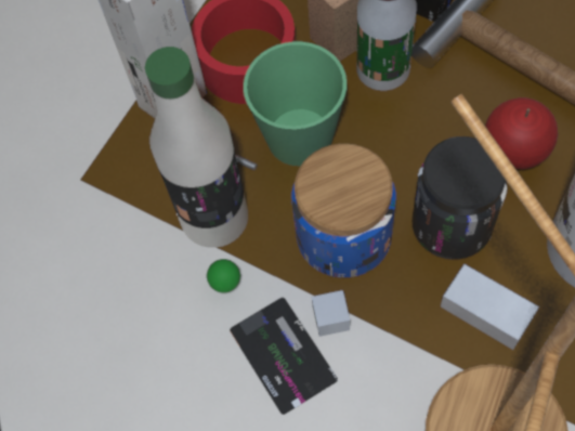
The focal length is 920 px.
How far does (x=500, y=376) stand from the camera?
721 mm

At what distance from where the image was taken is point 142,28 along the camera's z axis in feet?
2.359

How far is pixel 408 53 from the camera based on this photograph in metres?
0.822

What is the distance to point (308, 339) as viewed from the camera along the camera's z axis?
29.84 inches

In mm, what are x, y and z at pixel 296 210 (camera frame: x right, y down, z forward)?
(7, -4, 722)

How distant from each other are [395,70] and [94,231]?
303 mm

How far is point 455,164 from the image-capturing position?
708 mm

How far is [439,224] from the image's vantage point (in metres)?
0.724

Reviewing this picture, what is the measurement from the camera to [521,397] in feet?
1.937

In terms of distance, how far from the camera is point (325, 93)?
813 millimetres

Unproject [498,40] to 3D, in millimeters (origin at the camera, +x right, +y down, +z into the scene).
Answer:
(191, -158, 842)

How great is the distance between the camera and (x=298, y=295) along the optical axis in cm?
77.6

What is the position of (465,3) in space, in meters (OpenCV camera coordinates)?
(0.164, -0.195, 0.859)
